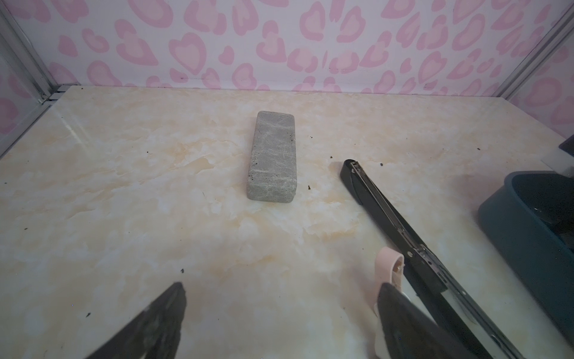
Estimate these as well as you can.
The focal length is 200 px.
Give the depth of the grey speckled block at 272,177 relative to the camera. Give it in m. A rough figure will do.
0.26
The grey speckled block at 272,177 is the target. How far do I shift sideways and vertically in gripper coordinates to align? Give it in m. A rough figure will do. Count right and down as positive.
[-0.01, 0.03]
